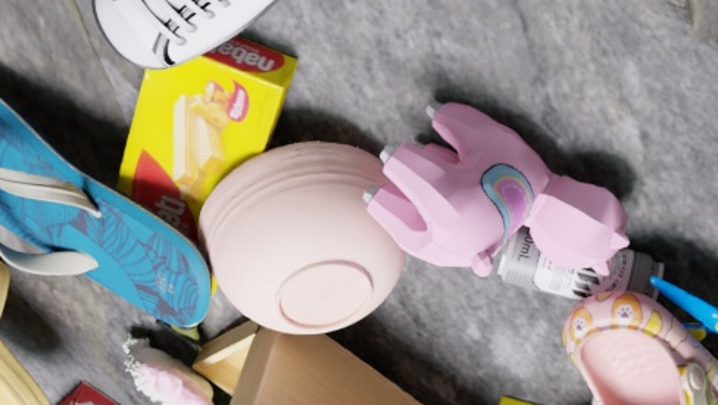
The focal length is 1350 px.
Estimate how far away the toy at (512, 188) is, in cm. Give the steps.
Endpoints: (403, 143), (604, 272)
Actual size ≈ 15.4 cm
Apparent size = sqrt((604 - 403)^2 + (272 - 143)^2) = 239 px
Distance = focal length * actual size / apparent size = 1350 * 15.4 / 239 = 87.0 cm
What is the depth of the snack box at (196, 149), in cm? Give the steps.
Endpoints: (243, 36), (170, 225)
Actual size ≈ 14.2 cm
Apparent size = sqrt((243 - 170)^2 + (225 - 36)^2) = 203 px
Distance = focal length * actual size / apparent size = 1350 * 14.2 / 203 = 94.4 cm
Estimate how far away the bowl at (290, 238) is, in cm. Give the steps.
Endpoints: (207, 256), (407, 256)
Actual size ≈ 13.8 cm
Apparent size = 407 - 207 = 200 px
Distance = focal length * actual size / apparent size = 1350 * 13.8 / 200 = 93.2 cm
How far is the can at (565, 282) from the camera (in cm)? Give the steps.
Endpoints: (496, 260), (656, 293)
Actual size ≈ 11.2 cm
Apparent size = sqrt((656 - 496)^2 + (293 - 260)^2) = 163 px
Distance = focal length * actual size / apparent size = 1350 * 11.2 / 163 = 92.8 cm
